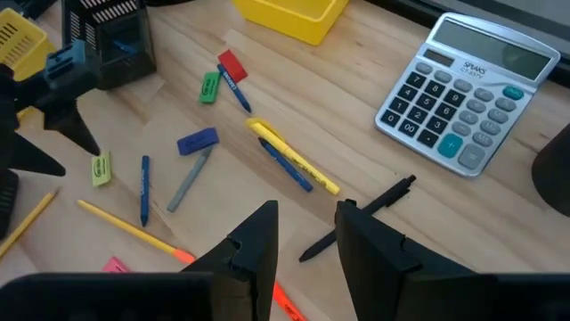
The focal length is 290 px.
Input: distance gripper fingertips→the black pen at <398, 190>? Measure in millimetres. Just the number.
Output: 215
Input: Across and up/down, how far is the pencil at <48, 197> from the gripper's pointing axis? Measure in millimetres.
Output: left 309; down 114
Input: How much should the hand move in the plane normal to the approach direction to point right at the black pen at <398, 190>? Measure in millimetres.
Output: right 107; down 74
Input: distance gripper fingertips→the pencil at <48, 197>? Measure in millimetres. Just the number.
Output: 402
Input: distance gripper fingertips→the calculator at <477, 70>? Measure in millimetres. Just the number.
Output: 296
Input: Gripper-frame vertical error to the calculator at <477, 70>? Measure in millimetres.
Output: up 40
